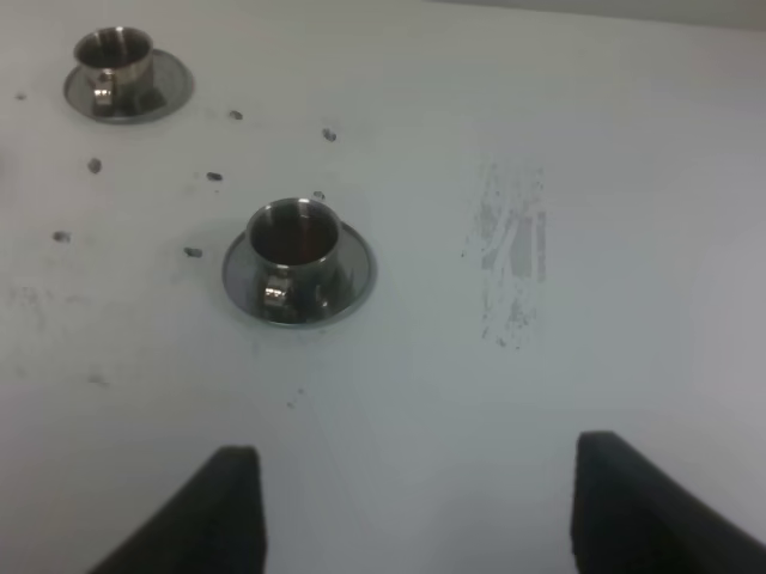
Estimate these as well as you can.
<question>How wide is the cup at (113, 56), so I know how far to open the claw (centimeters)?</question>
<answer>5.3</answer>
